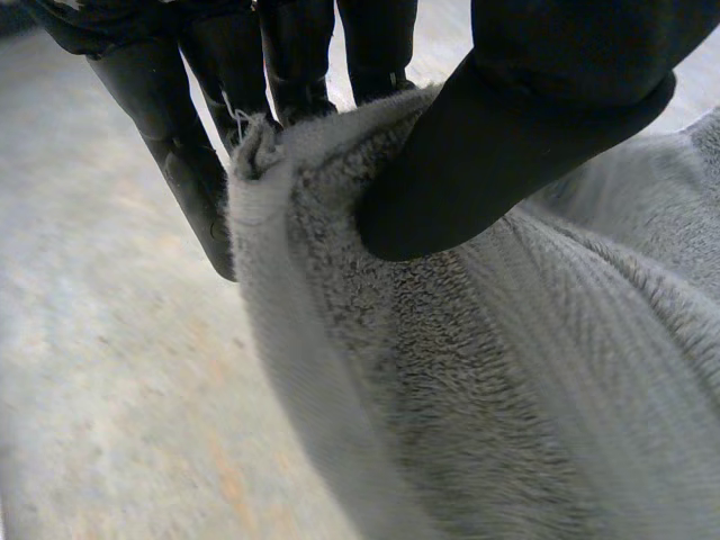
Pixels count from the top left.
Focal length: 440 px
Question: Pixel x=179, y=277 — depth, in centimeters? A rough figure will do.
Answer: 63

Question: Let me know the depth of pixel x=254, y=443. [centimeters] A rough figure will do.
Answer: 50

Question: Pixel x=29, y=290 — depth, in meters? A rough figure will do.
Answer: 0.63

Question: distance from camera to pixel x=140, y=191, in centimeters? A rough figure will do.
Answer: 73

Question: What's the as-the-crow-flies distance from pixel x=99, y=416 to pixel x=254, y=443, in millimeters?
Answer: 196

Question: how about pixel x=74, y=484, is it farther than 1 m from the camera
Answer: Nope

